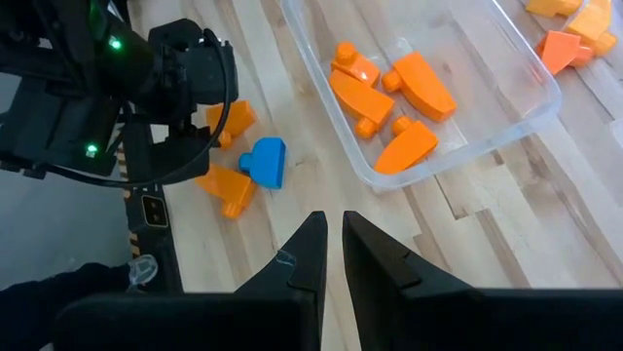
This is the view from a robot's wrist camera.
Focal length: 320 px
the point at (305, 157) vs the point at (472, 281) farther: point at (305, 157)
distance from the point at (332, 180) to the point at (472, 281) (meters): 0.208
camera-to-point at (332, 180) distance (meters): 0.427
